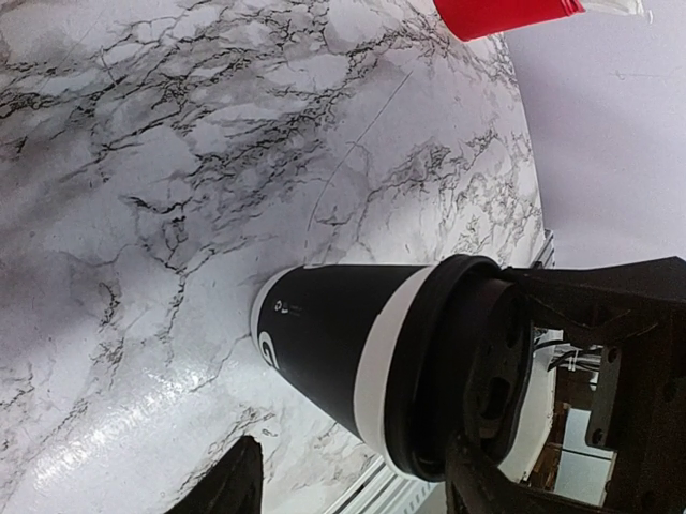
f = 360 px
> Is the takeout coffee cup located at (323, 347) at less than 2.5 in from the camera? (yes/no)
No.
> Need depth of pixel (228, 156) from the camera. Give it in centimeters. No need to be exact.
18 cm.
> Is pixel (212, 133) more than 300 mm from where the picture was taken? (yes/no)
No.
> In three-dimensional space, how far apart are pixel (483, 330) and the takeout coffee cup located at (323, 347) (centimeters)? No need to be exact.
6 cm.
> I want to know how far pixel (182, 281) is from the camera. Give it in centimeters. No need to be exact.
16 cm.
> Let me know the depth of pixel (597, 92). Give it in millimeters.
464 mm.
